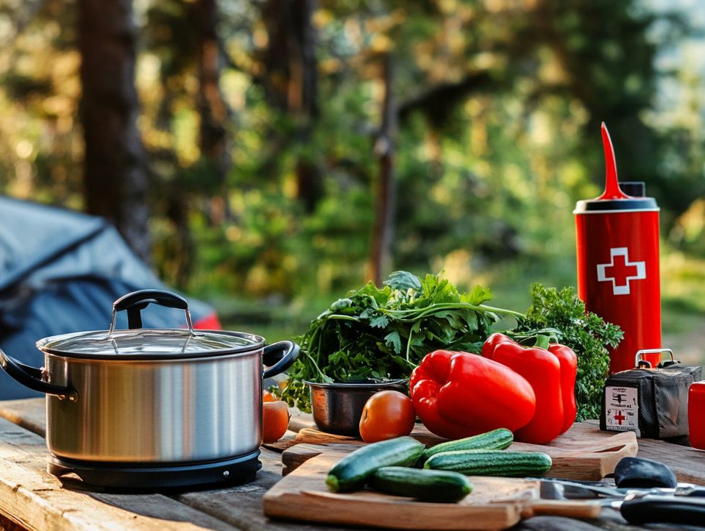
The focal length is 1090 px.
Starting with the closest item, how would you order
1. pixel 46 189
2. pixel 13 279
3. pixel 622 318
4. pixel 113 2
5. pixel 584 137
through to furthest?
1. pixel 622 318
2. pixel 13 279
3. pixel 113 2
4. pixel 46 189
5. pixel 584 137

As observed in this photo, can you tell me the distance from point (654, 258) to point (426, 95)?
1167cm

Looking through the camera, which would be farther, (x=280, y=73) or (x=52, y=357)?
(x=280, y=73)

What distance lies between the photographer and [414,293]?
8.16 feet

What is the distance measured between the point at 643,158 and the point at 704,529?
13474mm

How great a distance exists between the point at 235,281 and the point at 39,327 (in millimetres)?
6418

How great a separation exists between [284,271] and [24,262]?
19.5 feet

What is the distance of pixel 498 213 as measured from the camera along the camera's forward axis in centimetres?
1505

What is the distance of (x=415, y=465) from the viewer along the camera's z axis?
1876mm

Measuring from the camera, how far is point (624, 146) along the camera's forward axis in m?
14.5

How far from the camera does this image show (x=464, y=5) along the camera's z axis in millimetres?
13539

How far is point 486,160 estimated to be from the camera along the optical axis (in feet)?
57.2

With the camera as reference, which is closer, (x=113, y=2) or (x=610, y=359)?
(x=610, y=359)

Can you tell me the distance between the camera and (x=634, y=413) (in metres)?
2.30

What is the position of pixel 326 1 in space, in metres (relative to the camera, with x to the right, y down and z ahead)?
(-0.31, -3.12, 12.92)

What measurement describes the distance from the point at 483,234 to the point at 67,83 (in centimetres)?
545

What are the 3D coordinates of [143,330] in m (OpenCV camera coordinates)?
(-0.40, 0.12, 2.06)

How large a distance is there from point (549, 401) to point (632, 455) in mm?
187

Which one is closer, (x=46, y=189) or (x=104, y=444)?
(x=104, y=444)

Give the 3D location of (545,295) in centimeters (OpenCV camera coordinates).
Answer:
(43, 7, 242)

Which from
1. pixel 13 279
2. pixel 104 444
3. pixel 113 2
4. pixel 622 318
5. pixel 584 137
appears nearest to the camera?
pixel 104 444

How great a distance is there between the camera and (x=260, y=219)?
36.9 feet

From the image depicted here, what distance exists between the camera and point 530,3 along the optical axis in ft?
50.2
